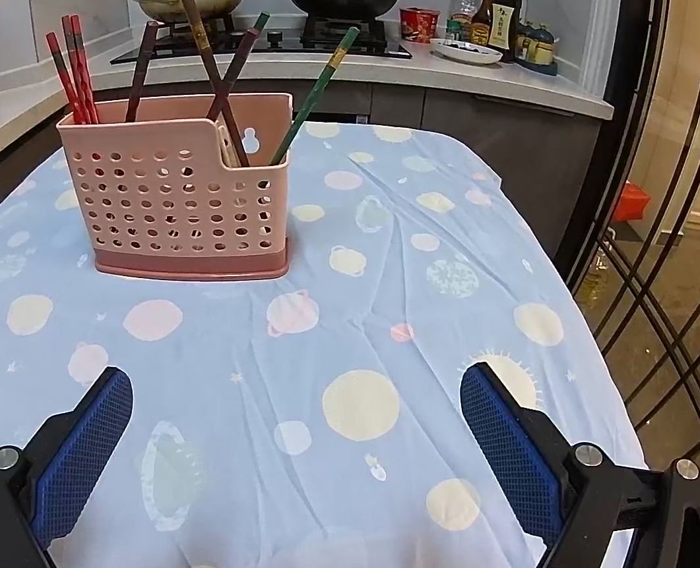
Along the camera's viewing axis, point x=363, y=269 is 0.368 m out.
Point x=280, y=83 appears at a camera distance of 0.789 m.
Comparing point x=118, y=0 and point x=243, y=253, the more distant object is point x=118, y=0.
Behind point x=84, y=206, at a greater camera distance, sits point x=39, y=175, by 0.166 m.
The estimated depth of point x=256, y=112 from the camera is 0.306 m.
